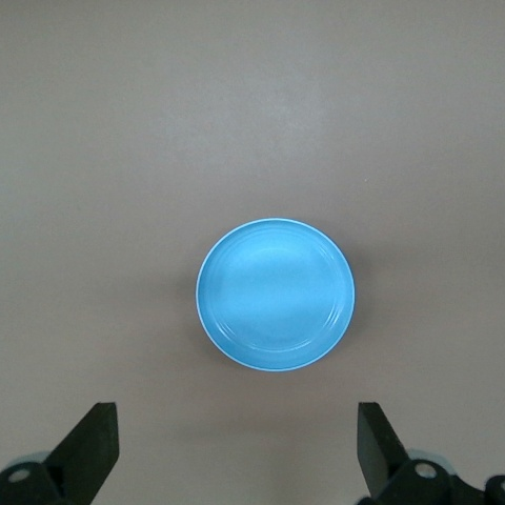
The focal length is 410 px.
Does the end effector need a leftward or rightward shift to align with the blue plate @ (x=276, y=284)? Hmm, right.
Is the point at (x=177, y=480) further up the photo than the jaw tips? No.
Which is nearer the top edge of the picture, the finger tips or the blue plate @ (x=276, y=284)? The blue plate @ (x=276, y=284) is closer to the top edge than the finger tips.
